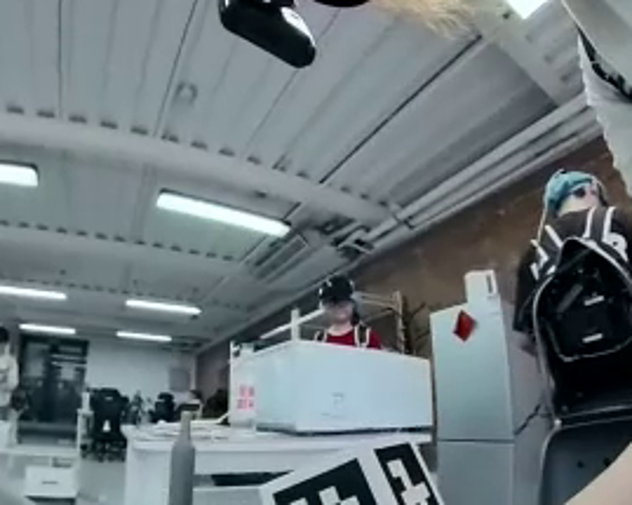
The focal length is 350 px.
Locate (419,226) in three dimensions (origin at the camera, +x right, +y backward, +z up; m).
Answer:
(0.940, -3.327, 0.247)

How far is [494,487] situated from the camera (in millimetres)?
1683

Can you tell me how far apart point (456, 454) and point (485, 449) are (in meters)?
0.198

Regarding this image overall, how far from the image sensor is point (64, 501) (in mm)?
1878

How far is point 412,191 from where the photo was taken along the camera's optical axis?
364.7 centimetres

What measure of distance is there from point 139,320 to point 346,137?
12.289 feet

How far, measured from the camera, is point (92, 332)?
172.48 inches

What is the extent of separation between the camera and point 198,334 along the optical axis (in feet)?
15.935

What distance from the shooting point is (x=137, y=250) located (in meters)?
4.154

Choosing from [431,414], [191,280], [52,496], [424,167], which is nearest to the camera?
[431,414]

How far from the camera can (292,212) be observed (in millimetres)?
3770

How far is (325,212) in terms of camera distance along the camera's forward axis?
152.24 inches

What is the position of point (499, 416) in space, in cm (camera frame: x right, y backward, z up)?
(108.0, -183.2, -87.3)

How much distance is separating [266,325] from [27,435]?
3.923m

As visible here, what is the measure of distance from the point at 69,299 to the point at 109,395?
61.14 inches

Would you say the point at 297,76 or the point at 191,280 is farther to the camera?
the point at 191,280

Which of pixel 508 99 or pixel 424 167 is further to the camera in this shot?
pixel 424 167

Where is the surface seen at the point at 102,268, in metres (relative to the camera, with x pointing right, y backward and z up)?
(-2.879, -4.274, -0.127)

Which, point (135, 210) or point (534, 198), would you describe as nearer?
point (534, 198)

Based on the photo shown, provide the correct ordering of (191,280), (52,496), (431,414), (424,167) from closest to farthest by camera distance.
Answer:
(431,414) → (52,496) → (424,167) → (191,280)

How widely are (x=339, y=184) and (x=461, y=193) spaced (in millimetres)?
1101

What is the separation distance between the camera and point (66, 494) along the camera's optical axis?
1.866m

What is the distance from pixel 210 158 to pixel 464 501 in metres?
3.025
